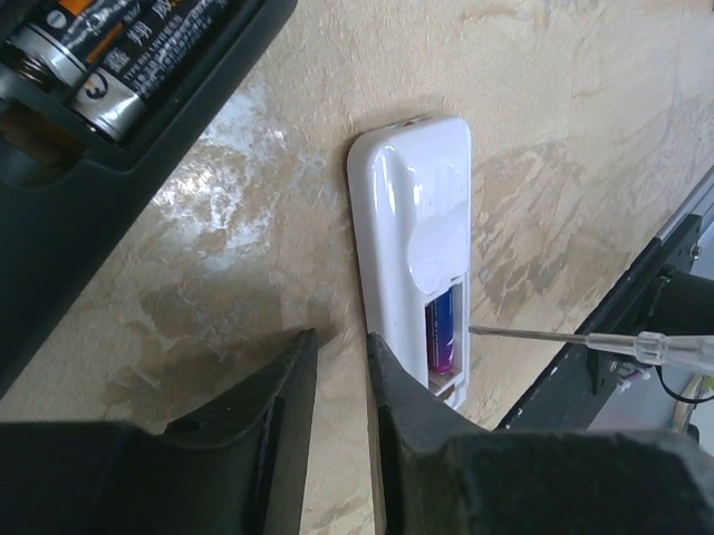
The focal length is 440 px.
<question>At what distance from the camera does the surface at x=165, y=93 appear (cm)? Leave out the unit.</question>
<answer>8.3</answer>
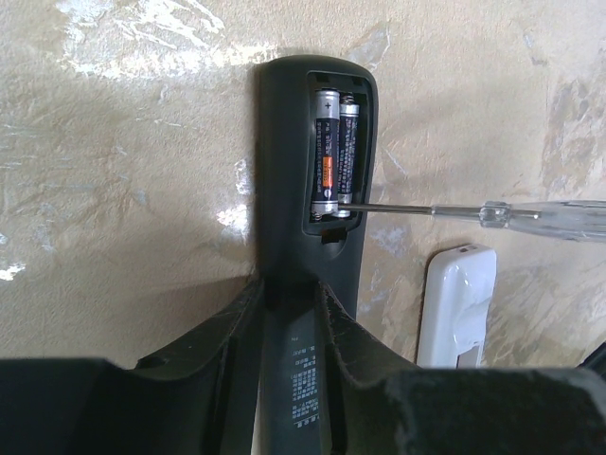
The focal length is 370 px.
<question>At what distance from the camera does the surface at x=432, y=260 appear (cm)? Leave out the unit.</question>
<answer>20.6</answer>
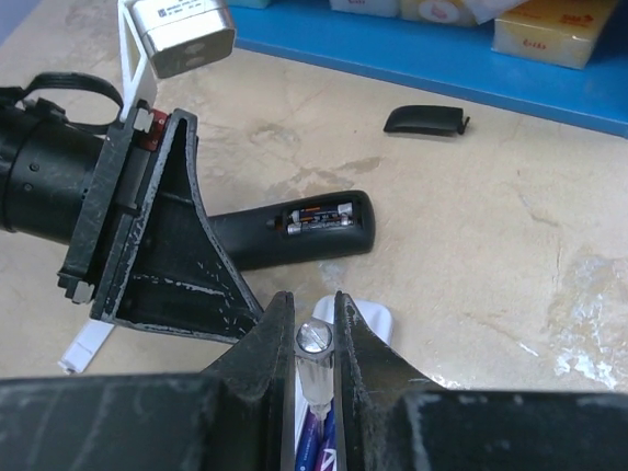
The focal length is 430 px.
<question>At what distance from the camera does the surface at x=81, y=400 appear (cm)? Leave out the unit.</question>
<answer>3.3</answer>
